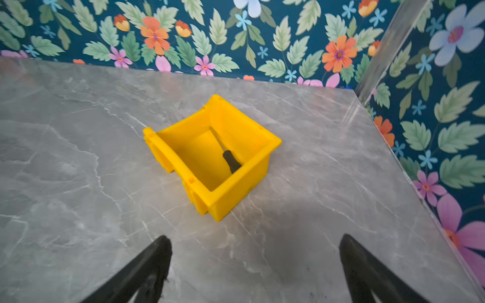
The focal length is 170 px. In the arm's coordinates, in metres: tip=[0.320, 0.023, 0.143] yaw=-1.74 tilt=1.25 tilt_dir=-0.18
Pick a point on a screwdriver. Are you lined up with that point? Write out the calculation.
Screwdriver: pixel (228, 157)
Where the gripper would land if lowered straight down: (242, 284)
Error right in the image: about -0.027 m
Error up in the image: about 0.156 m
Image right, in the arm's axes = (cos(yaw), sin(yaw)) = (cos(-1.74), sin(-1.74)) = (-0.168, -0.986)
Image up, in the arm's axes = (-sin(yaw), cos(yaw)) = (0.986, -0.168)
Move = error right * image right + error up * image up = -0.027 * (-0.168, -0.986) + 0.156 * (0.986, -0.168) = (0.158, 0.000) m
Target = tip + move = (0.320, 0.023) + (0.158, 0.000) = (0.478, 0.023) m
Length of the move = sqrt(0.158^2 + 0.000^2) = 0.158 m
Lined up (within 0.02 m)? 0.158 >= 0.02, so no
